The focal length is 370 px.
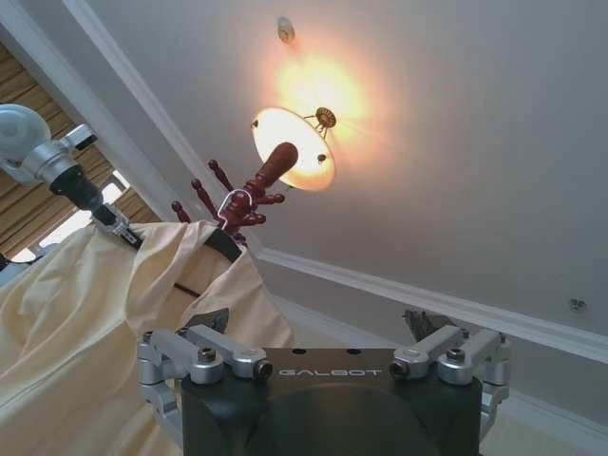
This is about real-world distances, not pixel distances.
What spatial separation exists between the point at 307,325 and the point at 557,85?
392.2cm

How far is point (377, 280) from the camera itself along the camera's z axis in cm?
340.6

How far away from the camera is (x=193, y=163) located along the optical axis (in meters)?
3.806

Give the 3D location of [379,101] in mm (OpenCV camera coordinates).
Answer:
(419, -682, 1950)

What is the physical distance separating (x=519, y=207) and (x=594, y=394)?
1613 mm

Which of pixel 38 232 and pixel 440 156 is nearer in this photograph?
pixel 440 156

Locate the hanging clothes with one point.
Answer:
(85,313)

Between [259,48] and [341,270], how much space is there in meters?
2.216

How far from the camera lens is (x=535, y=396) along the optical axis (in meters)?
2.987

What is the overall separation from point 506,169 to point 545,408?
2336 millimetres

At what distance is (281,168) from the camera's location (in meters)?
1.224

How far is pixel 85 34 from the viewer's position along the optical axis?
10.034 feet

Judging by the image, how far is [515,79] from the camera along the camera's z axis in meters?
1.479

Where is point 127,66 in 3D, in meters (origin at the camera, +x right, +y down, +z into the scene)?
(-1.497, -1.435, 3.208)

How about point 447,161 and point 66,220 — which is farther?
point 66,220

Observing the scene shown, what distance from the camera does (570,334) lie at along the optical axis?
92.78 inches

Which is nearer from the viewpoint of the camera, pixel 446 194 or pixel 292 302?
pixel 446 194

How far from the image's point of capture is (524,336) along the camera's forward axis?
248.8cm
